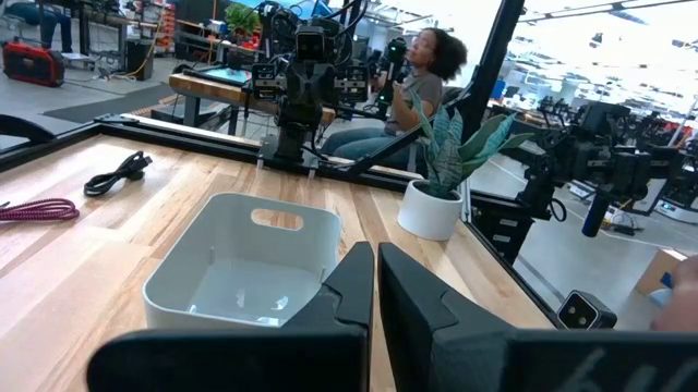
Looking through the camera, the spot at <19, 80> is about 351.8 centimeters away.
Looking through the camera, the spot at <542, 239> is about 313.1 centimeters away.
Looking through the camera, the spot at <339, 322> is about 6.0 centimeters away.
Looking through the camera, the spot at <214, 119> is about 211.8 centimeters away.
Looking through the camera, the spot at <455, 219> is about 59.4 centimeters away.
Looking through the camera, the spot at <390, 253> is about 9.5 centimeters away.
